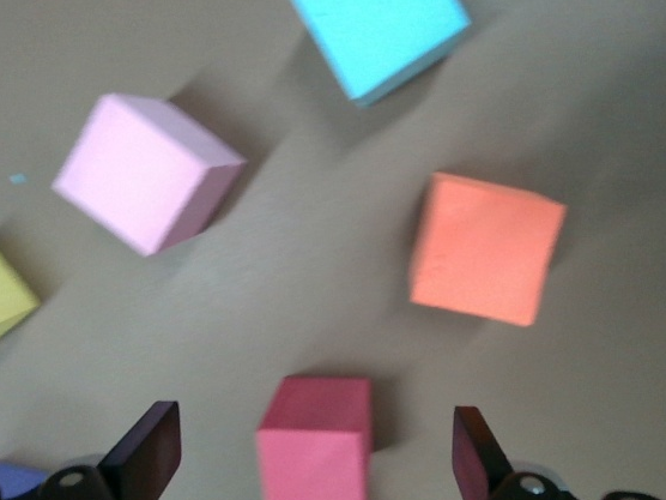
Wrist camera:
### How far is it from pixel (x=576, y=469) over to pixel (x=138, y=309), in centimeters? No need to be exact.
32 cm.

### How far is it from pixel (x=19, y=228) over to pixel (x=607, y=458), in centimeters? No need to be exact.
43 cm.

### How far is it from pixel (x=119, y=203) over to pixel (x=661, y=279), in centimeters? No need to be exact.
31 cm.

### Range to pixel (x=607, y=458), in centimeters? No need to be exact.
30 cm.

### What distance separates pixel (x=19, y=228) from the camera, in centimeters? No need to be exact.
33 cm.

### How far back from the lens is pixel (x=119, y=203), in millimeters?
246 mm.

